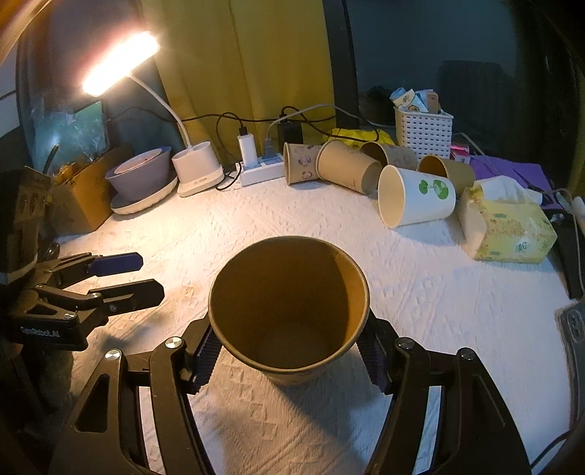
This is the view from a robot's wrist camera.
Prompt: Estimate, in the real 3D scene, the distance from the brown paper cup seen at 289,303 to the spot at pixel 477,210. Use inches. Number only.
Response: 8.4

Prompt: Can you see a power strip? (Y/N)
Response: Y

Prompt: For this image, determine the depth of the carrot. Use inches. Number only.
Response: carrot not found

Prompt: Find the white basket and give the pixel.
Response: 422,133

